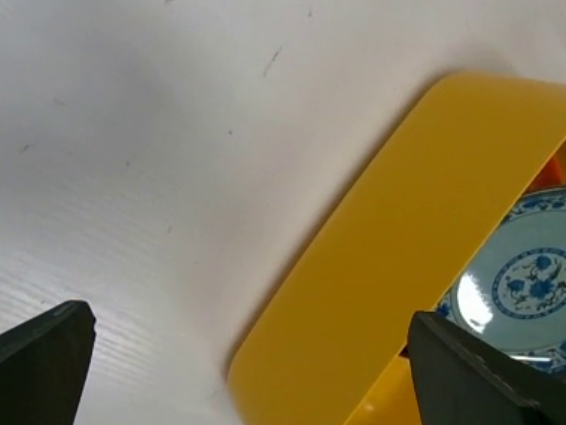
The 3D distance between point 313,269 and point 279,321 comes to 0.039m.
From where the picture was taken, point 358,2 is about 0.332m away.
Point 393,78 and point 23,400 sit about 0.308m from each other.
Checking point 93,266 against point 393,78, the farther from the camera turns out to be point 393,78.
The range from the camera to point 279,321 is 0.364m.
Point 23,400 has a depth from the camera of 0.108m.
From the viewpoint of this photo, point 313,269 is 0.362m away.
